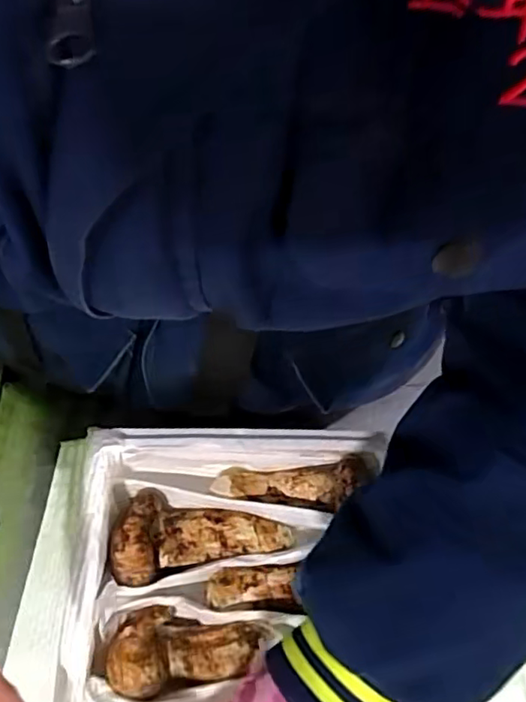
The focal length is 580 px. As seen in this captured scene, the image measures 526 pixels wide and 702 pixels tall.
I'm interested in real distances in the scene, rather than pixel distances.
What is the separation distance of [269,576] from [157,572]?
0.076 metres

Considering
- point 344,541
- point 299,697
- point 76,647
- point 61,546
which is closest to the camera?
point 299,697

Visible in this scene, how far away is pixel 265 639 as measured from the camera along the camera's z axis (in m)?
0.375

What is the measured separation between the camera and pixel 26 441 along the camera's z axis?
1.760 ft

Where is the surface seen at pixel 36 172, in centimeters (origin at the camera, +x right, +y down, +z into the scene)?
(-6.2, -4.9, 15.9)

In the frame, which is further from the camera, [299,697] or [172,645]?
[172,645]

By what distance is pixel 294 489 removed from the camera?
0.424 meters

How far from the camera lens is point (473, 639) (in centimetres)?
24.0

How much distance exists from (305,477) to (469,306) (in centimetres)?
18.7

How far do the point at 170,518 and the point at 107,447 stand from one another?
0.220 feet

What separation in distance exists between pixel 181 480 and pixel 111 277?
275mm

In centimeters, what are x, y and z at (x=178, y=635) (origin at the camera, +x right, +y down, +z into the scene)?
(-5.5, 18.6, 37.8)

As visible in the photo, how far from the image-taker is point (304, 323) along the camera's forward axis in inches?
8.78

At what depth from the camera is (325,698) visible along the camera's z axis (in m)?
0.268

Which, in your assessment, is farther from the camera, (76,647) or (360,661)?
(76,647)

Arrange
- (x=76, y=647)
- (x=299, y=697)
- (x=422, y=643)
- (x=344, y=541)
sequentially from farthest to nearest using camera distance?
1. (x=76, y=647)
2. (x=344, y=541)
3. (x=299, y=697)
4. (x=422, y=643)

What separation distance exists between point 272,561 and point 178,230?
297mm

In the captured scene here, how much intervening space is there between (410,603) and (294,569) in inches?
6.17

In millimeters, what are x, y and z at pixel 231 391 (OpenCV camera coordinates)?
(-23, 29, 419)

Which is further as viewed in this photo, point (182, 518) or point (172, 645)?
point (182, 518)

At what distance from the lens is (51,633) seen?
458mm

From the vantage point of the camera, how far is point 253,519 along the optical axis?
1.358 ft

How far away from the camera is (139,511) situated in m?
0.399
